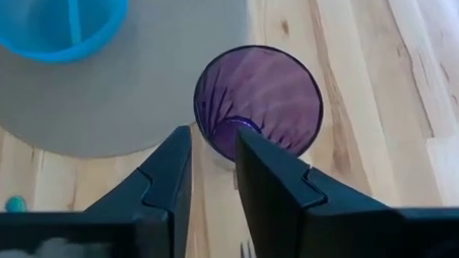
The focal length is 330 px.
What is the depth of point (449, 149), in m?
0.366
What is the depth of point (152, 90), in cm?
40.2
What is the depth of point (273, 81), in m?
0.255
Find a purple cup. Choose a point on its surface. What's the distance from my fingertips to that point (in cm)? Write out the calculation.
Where the fingertips would meet: at (219, 143), depth ≈ 10.9 cm
Purple cup: at (256, 89), depth ≈ 26.2 cm
Forward = object depth - fingertip depth = 26.2 - 10.9 = 15.3 cm
Right of the fingertips ≈ 4.4 cm
Down from the fingertips ≈ -1.6 cm
Distance = √(forward² + right² + down²) = √(15.3² + 4.4² + (-1.6)²) = 16.0 cm
